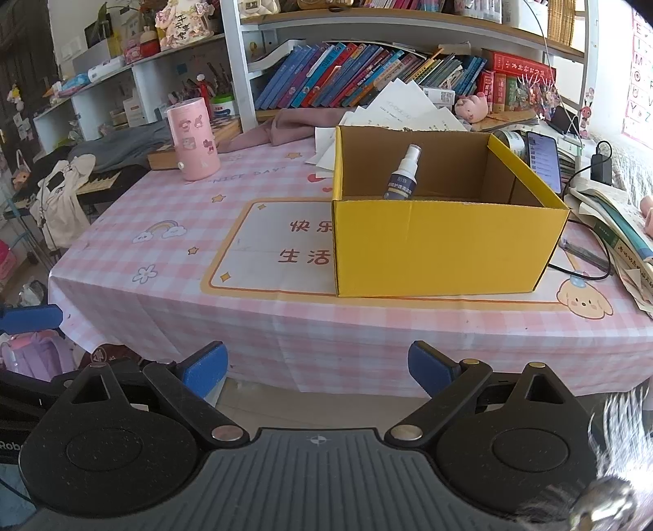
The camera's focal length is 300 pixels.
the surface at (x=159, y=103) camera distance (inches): 35
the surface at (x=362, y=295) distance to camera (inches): 13
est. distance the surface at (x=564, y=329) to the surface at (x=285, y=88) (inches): 34
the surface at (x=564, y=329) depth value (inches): 10
